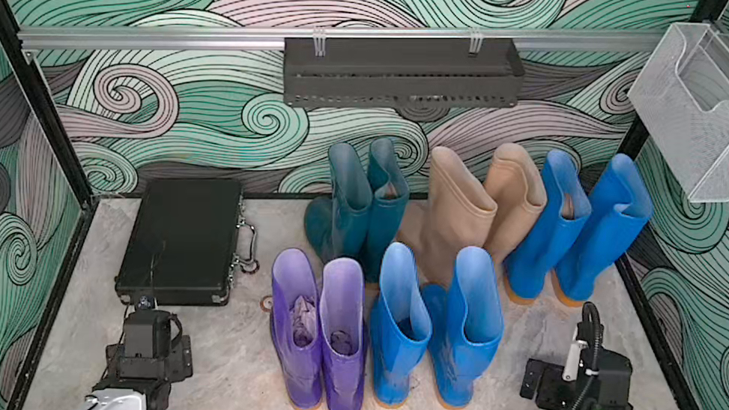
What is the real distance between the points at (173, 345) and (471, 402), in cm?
49.9
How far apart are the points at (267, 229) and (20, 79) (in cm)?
54.7
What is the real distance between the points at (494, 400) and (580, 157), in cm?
60.8
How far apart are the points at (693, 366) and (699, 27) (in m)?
0.588
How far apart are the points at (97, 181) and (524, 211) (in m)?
0.926
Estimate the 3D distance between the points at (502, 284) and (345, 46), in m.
0.543
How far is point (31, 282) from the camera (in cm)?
106.3
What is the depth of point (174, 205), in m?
1.153
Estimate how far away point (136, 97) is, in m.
1.088
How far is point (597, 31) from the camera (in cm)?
97.9
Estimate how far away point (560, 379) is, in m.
0.824
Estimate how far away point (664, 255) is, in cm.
106.6
